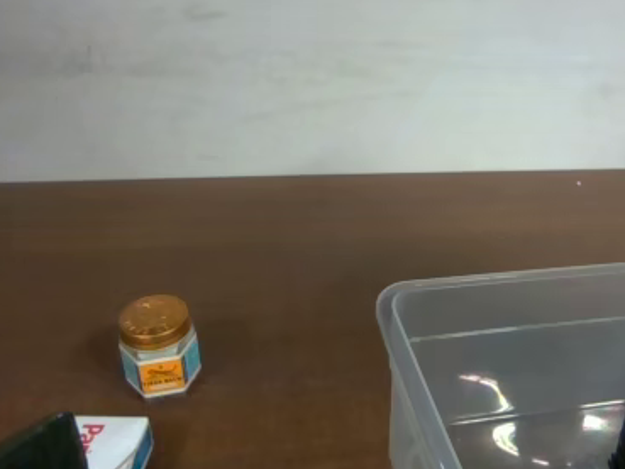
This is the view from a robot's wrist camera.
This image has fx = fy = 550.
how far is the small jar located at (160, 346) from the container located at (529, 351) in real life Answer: 203 millimetres
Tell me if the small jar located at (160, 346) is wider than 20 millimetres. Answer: yes
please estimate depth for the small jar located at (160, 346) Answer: 305 millimetres
